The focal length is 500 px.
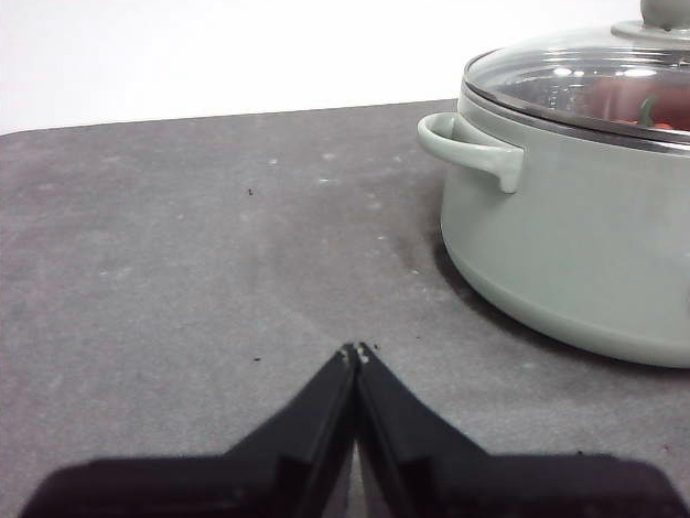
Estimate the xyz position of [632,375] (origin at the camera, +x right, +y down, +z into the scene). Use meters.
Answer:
(0.163, 0.066, 0.282)

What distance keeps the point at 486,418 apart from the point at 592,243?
0.342 feet

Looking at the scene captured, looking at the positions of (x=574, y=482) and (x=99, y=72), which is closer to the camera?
(x=574, y=482)

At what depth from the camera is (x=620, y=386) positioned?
0.28 metres

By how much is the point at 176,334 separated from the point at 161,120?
49.3 cm

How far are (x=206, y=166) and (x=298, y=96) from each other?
247mm

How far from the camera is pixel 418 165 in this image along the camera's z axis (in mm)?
554

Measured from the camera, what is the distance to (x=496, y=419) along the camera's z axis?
261 mm

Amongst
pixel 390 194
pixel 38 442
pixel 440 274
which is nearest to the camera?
pixel 38 442

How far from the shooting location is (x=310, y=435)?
0.08 meters

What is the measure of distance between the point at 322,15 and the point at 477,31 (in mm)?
242

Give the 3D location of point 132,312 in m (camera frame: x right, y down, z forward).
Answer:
(-0.144, 0.036, 0.345)

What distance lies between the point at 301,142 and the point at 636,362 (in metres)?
0.46

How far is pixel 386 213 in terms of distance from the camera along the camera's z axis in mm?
460

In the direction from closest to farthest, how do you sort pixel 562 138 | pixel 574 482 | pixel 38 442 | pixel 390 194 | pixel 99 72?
pixel 574 482, pixel 562 138, pixel 38 442, pixel 390 194, pixel 99 72

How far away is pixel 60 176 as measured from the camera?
1.804 feet

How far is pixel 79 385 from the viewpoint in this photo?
0.29m

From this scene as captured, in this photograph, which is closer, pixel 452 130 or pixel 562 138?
pixel 562 138

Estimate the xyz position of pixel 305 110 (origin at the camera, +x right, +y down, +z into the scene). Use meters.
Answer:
(-0.058, -0.222, 0.750)

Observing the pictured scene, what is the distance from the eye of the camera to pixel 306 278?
1.230 ft

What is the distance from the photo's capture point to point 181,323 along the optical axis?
0.33 m

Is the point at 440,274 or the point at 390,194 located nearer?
the point at 440,274

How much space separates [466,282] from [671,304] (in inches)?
5.64
